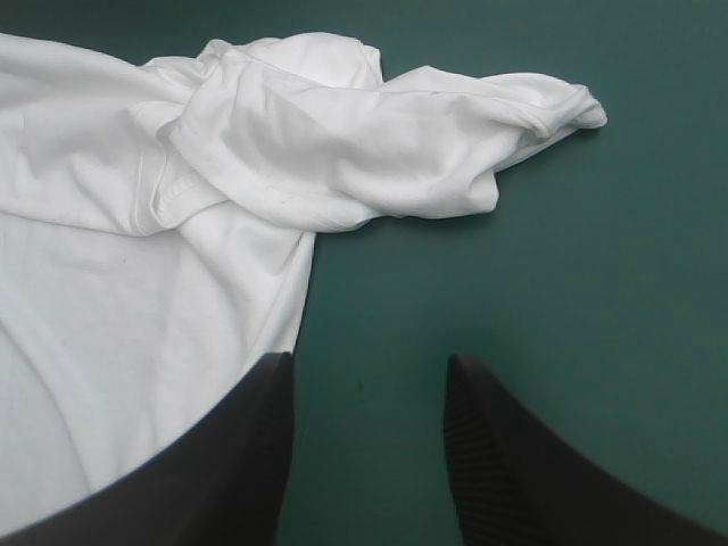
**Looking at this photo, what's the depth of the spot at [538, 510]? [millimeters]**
67 mm.

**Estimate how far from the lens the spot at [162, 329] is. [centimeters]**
37.4 cm.

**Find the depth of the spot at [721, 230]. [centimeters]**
32.2 cm.

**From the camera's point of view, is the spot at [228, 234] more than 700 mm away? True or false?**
False.

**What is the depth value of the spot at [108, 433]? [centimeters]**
36.4 cm.

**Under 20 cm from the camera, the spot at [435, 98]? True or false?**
False.

